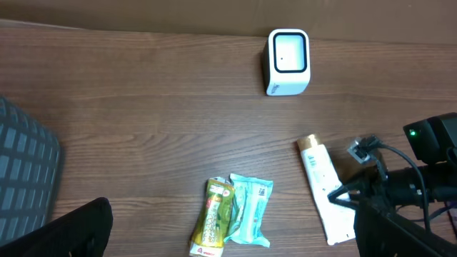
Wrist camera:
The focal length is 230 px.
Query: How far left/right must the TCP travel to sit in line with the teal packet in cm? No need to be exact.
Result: Right by 4 centimeters
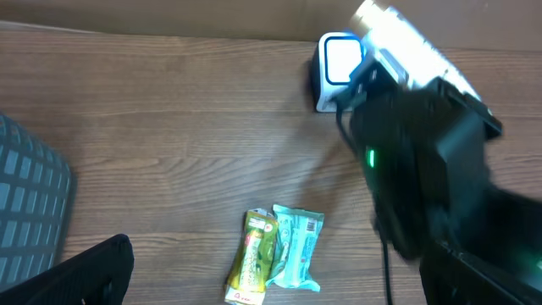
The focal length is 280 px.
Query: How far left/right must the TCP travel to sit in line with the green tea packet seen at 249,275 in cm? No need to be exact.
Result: Left by 3 centimeters
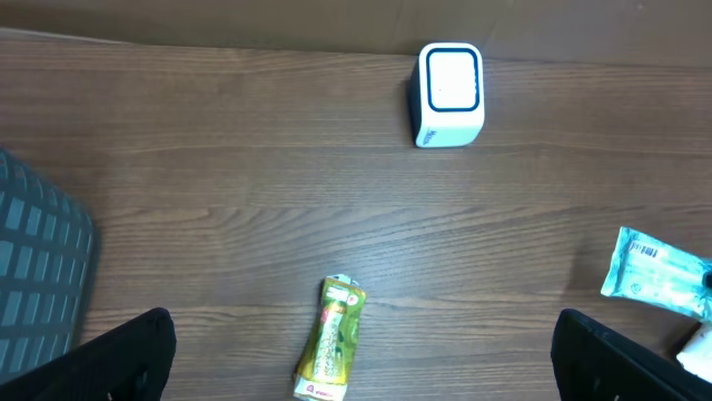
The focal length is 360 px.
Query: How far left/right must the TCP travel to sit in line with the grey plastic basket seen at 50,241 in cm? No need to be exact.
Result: Left by 29 centimeters
